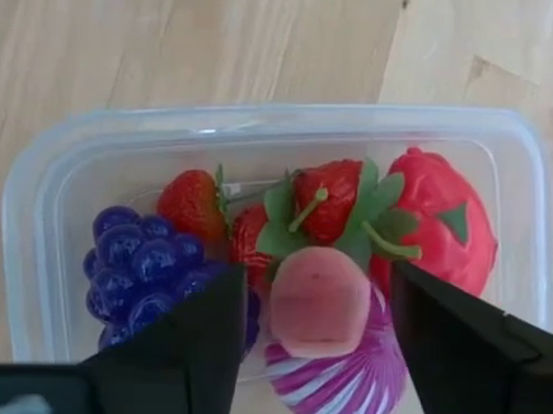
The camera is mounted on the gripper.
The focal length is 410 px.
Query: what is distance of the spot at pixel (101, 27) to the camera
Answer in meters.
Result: 0.141
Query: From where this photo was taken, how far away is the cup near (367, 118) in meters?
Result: not in this picture
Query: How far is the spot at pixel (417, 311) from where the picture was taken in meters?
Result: 0.086
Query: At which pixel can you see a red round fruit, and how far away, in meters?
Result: (443, 225), 0.139 m
